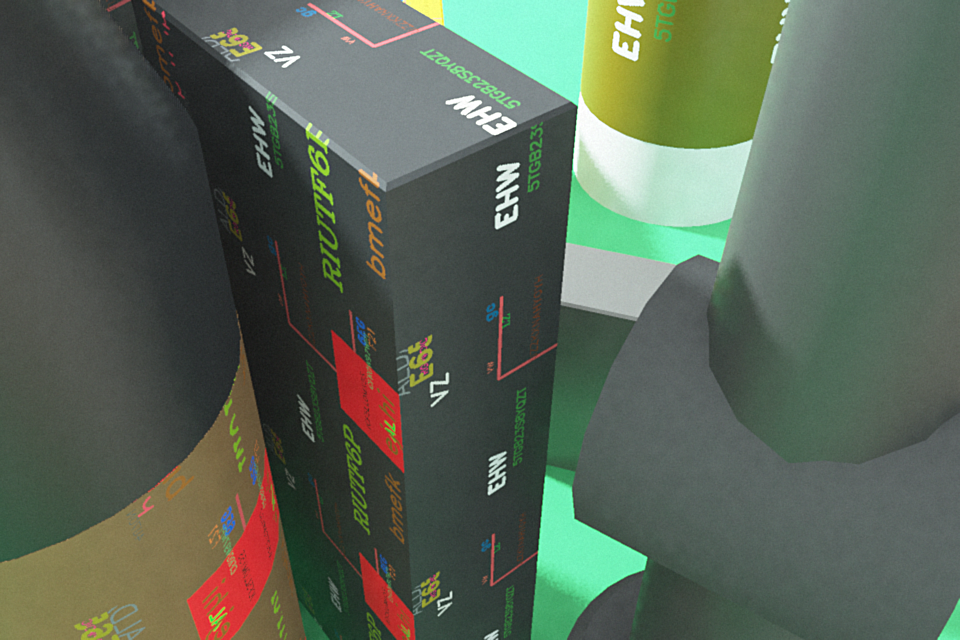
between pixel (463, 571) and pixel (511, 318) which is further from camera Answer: pixel (463, 571)
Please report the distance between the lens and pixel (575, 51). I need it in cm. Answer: 55.1 cm
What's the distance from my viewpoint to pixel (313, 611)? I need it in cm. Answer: 28.8 cm
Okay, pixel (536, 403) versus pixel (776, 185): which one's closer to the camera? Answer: pixel (776, 185)
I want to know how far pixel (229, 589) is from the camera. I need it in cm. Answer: 17.1 cm
